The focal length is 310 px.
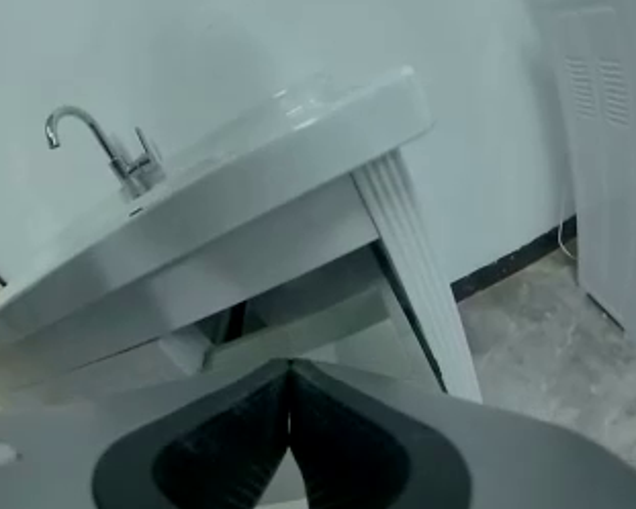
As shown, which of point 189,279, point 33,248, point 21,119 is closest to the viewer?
point 189,279

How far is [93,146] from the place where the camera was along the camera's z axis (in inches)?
25.48

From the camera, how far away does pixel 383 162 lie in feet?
0.752

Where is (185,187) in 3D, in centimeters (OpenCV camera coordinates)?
(-9.7, -4.8, 20.9)

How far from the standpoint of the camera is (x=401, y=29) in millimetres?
568

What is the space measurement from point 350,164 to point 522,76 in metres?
0.743

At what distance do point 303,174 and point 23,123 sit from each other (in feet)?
3.030

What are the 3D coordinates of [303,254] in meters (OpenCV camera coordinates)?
(-0.013, 0.000, 0.275)

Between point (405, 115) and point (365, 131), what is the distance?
31 mm

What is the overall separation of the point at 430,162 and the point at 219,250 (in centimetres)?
63.8

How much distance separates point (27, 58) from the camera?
1.646 ft

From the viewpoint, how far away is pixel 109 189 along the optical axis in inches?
27.96

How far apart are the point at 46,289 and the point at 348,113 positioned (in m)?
0.325

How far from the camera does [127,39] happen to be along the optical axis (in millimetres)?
527

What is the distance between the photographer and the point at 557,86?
2.123ft

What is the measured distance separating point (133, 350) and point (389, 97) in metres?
0.374

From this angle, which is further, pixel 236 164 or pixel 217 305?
pixel 217 305

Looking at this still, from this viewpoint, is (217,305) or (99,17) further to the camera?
(99,17)

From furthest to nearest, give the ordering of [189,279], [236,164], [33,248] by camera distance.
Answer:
1. [33,248]
2. [189,279]
3. [236,164]

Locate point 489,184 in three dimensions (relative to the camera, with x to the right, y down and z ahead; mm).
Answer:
(471, -178, 777)

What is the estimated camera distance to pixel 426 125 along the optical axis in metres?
0.203

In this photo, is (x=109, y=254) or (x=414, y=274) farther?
(x=414, y=274)

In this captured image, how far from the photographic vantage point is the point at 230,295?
0.295 metres
